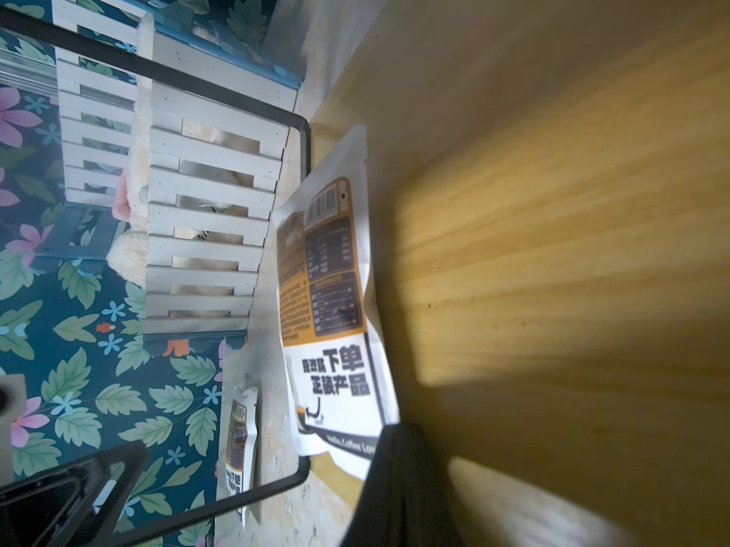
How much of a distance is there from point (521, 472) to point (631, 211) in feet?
0.190

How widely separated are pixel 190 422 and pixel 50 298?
0.301 m

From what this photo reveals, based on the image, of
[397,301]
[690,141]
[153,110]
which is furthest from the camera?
[153,110]

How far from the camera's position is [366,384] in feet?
0.358

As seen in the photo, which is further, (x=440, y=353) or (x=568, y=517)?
(x=440, y=353)

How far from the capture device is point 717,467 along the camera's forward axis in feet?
0.137

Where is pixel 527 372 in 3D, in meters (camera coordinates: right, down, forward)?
(0.038, 0.021, 0.068)

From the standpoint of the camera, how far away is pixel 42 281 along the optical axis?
558 millimetres

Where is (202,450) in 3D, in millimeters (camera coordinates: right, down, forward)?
(-311, 321, 636)

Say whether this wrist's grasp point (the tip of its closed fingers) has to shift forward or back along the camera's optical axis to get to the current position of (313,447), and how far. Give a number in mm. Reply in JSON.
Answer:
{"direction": "forward", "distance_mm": 44}

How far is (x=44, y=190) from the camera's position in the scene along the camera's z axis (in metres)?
0.570

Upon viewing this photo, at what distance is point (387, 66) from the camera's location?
5.09 inches

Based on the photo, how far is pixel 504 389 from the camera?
0.073 metres

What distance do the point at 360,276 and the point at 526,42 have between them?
79 millimetres

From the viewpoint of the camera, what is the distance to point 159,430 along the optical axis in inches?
23.98

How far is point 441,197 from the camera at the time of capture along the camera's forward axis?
0.095 meters

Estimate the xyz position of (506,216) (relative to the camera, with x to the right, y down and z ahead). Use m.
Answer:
(0.035, -0.013, 0.073)

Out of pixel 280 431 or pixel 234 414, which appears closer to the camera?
pixel 280 431

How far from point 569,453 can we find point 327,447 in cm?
9.6

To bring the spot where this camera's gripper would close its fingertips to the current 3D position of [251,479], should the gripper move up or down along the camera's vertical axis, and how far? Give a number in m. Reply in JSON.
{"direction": "down", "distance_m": 0.124}

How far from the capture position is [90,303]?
58.3 cm

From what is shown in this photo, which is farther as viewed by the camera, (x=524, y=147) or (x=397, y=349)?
(x=397, y=349)

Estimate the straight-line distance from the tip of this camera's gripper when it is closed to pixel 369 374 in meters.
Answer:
0.021

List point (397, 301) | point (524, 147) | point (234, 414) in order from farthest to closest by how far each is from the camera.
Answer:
point (234, 414) > point (397, 301) > point (524, 147)

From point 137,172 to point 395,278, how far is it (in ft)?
1.250

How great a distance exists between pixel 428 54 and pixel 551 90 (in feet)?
0.180

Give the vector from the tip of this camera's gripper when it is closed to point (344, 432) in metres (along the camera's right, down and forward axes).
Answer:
(-0.017, 0.007, 0.022)
